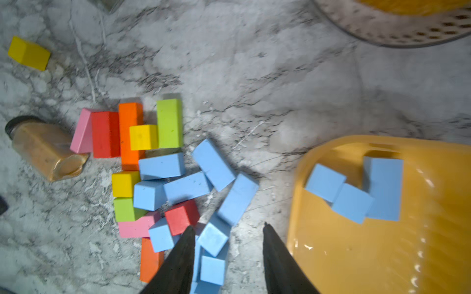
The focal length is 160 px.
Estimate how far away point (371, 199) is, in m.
0.161
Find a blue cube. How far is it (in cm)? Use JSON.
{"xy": [326, 181], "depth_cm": 16.8}
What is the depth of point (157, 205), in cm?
21.9
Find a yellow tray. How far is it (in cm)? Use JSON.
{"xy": [409, 255], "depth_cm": 18.2}
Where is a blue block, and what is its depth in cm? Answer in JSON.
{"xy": [219, 173], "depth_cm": 21.1}
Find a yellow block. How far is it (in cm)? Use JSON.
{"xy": [125, 180], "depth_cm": 22.0}
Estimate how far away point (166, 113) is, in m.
0.221
